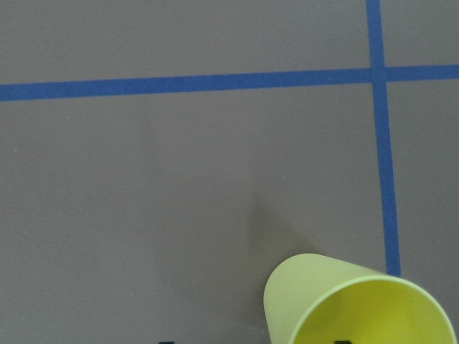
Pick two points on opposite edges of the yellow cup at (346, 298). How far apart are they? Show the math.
Actual size ≈ 8.6 cm
Endpoints: (264, 298), (433, 298)
Size in pixels = 433 − 264 = 169 px
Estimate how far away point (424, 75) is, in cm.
22.8
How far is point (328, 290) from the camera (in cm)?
14.4
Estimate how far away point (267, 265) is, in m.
0.215
